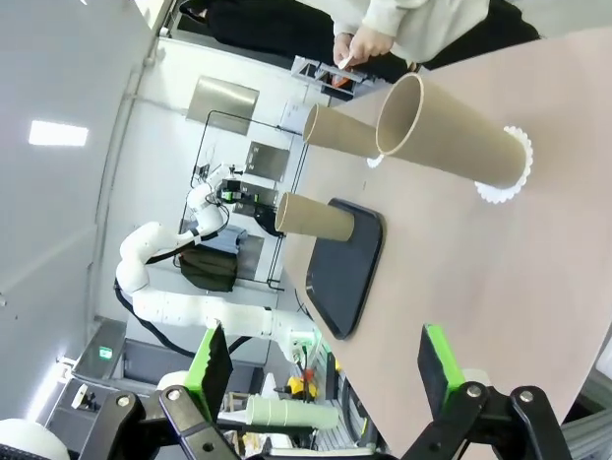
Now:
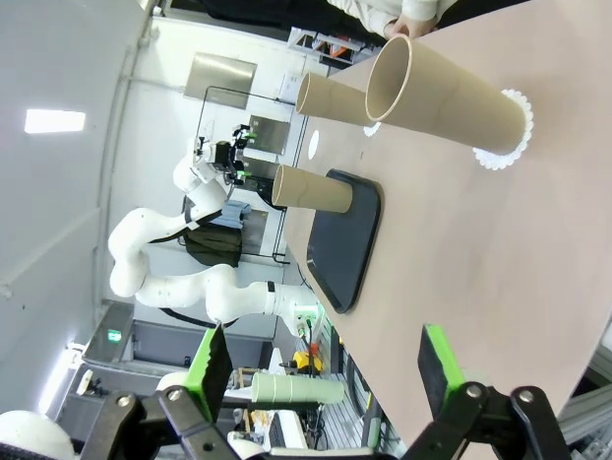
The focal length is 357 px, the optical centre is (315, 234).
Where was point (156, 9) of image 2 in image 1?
[163, 30]
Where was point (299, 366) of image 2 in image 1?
[293, 392]
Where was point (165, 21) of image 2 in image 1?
[171, 42]
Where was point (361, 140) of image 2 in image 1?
[364, 171]
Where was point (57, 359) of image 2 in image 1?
[47, 371]
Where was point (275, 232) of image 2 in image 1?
[271, 259]
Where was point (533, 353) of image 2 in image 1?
[529, 375]
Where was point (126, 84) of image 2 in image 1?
[130, 102]
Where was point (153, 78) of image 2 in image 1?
[157, 98]
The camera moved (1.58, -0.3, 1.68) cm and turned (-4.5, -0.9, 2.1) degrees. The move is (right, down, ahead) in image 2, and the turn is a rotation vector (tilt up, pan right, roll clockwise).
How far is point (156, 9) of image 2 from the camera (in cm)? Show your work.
In image 1: (163, 30)
Lens distortion: too large to triangulate
Depth by eye: about 365.9 cm
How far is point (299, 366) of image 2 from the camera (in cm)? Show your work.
In image 1: (293, 392)
Lens distortion: too large to triangulate
Depth by eye: about 111.8 cm
